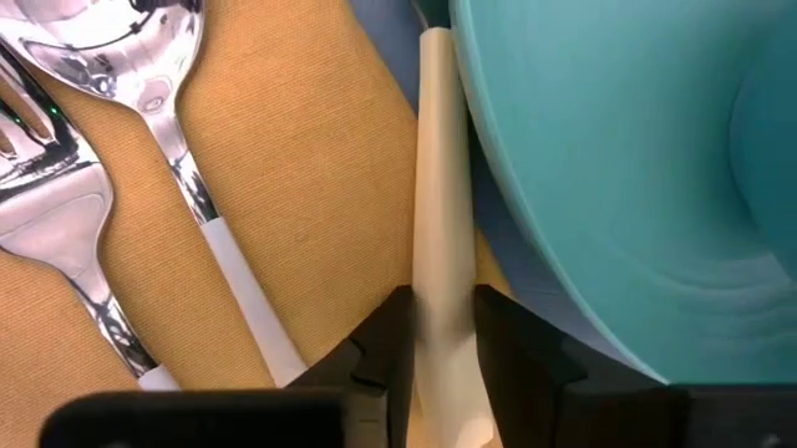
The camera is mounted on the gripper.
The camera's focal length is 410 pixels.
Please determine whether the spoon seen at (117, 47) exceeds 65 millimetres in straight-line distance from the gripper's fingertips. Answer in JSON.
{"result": true}
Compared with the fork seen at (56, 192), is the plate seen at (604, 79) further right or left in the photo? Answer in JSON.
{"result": "right"}
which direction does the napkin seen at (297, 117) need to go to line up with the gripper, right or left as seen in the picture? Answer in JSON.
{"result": "right"}
